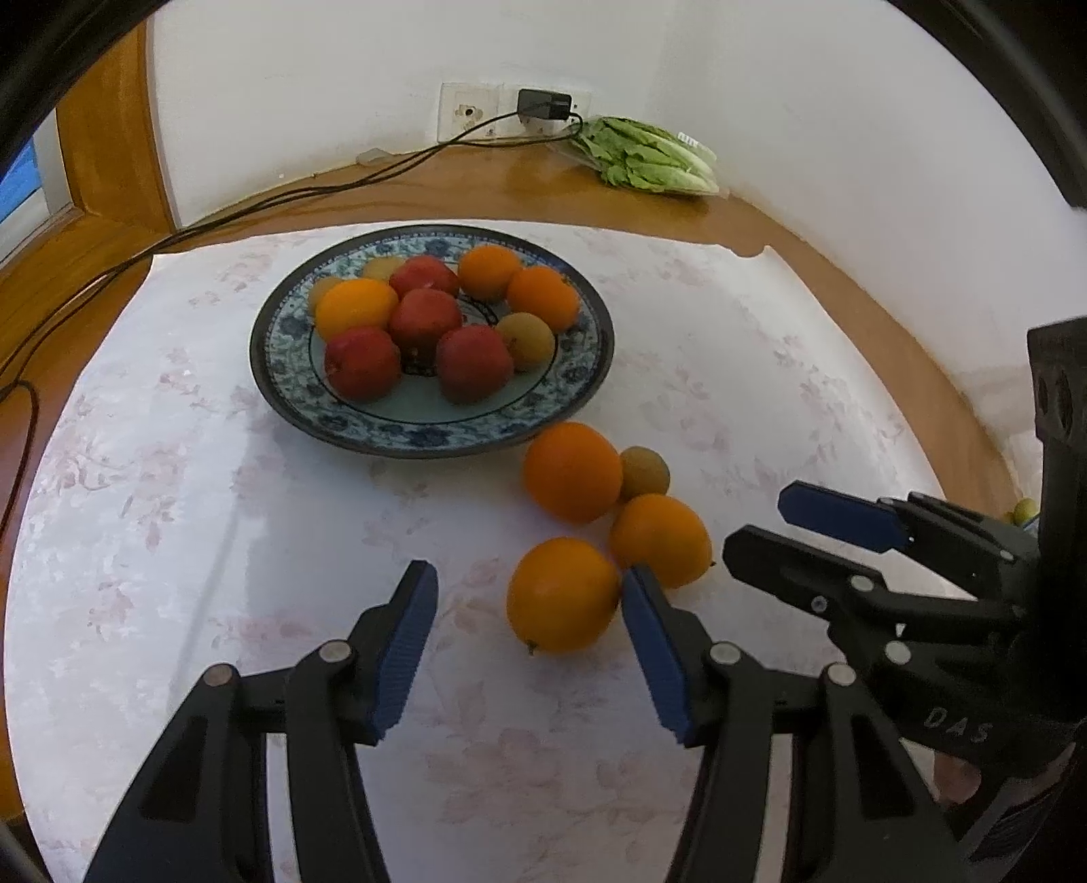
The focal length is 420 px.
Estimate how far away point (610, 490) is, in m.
0.139
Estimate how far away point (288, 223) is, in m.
0.273
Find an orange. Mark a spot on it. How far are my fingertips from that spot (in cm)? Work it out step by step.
Where the fingertips would meet: at (526, 573), depth: about 13.1 cm
Orange: at (564, 587), depth: about 11.2 cm
Ahead = object depth - fingertip depth = 11.2 - 13.1 = -1.9 cm
Right of the fingertips: about 1.1 cm
Down from the fingertips: about -0.1 cm
Distance = sqrt(ahead^2 + right^2 + down^2) = sqrt((-1.9)^2 + 1.1^2 + (-0.1)^2) = 2.2 cm
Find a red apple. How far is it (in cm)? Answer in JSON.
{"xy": [360, 356], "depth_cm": 14.5}
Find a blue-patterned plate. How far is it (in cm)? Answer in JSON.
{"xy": [413, 421], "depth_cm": 16.3}
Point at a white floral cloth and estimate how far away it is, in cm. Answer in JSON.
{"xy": [190, 532], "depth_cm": 12.4}
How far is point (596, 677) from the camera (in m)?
0.126
